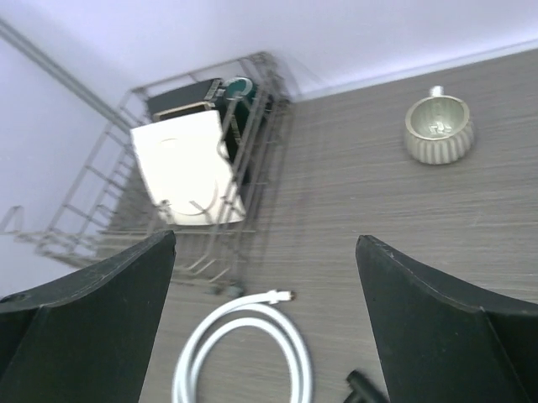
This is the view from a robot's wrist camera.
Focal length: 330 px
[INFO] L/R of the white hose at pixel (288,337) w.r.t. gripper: right
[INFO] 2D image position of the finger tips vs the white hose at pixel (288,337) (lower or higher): higher
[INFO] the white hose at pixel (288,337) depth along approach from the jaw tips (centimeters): 8.4
